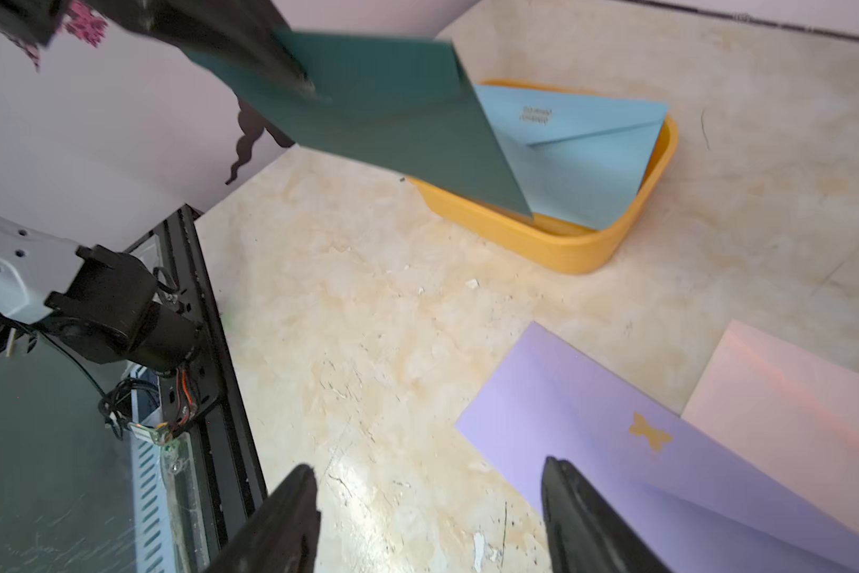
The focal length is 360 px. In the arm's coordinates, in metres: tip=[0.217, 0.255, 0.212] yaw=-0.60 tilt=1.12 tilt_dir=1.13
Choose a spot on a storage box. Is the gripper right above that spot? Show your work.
Storage box: at (568, 250)
Where the gripper would land: (520, 529)
Error right in the picture ≈ 0.069 m
Error up in the picture ≈ 0.175 m
Picture right, in the arm's axes = (cos(yaw), sin(yaw)) = (cos(-0.60), sin(-0.60)) = (0.825, -0.565)
Picture up, in the arm's axes = (-sin(yaw), cos(yaw)) = (0.565, 0.825)
Move = error right * picture right + error up * picture up = 0.069 * (0.825, -0.565) + 0.175 * (0.565, 0.825) = (0.156, 0.105) m
Goal = tip + move = (0.217, 0.255) + (0.156, 0.105) = (0.373, 0.360) m
Length of the move = sqrt(0.156^2 + 0.105^2) = 0.188 m
Lined up (within 0.02 m)? 0.188 >= 0.02, so no
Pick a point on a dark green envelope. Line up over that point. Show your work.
Dark green envelope: at (391, 112)
Where the gripper would land: (520, 529)
Error right in the picture ≈ -0.016 m
Error up in the picture ≈ 0.143 m
Picture right, in the arm's axes = (cos(yaw), sin(yaw)) = (cos(-0.60), sin(-0.60)) = (0.825, -0.565)
Picture up, in the arm's axes = (-sin(yaw), cos(yaw)) = (0.565, 0.825)
Move = error right * picture right + error up * picture up = -0.016 * (0.825, -0.565) + 0.143 * (0.565, 0.825) = (0.068, 0.127) m
Goal = tip + move = (0.217, 0.255) + (0.068, 0.127) = (0.285, 0.382) m
Length of the move = sqrt(0.068^2 + 0.127^2) = 0.144 m
Lined up already (within 0.02 m)? 0.144 >= 0.02, so no
